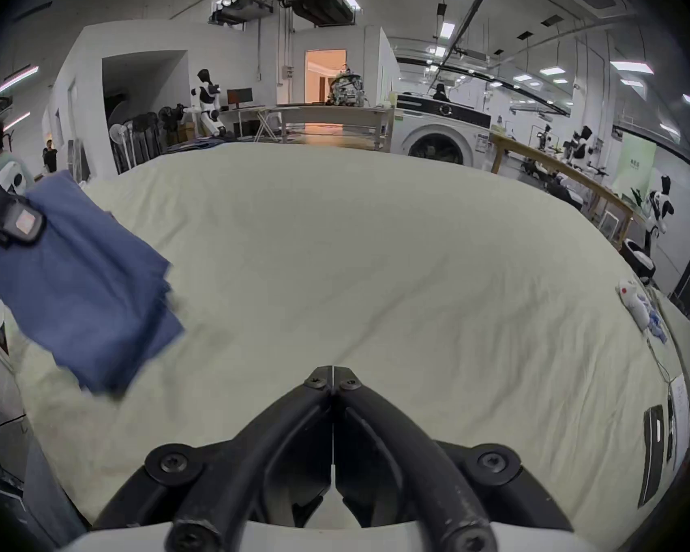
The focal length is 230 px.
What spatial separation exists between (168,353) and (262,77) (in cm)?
661.2

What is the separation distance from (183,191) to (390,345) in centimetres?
54.6

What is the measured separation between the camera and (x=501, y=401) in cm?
15.5

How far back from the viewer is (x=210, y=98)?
7.973 ft

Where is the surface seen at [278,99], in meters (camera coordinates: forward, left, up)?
(4.508, 1.613, 4.429)

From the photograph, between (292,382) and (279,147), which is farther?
(279,147)

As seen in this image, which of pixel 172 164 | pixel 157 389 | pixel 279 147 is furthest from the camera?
pixel 279 147

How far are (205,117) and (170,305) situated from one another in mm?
4002

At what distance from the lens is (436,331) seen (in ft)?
0.695

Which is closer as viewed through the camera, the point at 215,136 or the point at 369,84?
the point at 215,136

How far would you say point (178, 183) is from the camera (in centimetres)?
47.0

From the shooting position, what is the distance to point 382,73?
4.569 meters

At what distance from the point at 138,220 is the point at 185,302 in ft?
0.977

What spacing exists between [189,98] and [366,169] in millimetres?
5044

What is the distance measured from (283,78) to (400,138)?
552.0 cm

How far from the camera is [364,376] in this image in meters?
0.177

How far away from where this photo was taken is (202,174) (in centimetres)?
52.0

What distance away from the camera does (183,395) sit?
0.145m

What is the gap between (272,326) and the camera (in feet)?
0.678

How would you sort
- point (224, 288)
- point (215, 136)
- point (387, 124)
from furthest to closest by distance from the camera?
1. point (215, 136)
2. point (387, 124)
3. point (224, 288)

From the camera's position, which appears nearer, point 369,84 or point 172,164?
point 172,164

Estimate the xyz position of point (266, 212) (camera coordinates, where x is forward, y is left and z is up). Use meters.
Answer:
(0.365, 0.132, 0.107)

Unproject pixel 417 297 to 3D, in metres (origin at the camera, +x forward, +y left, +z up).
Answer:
(0.245, -0.079, -0.023)
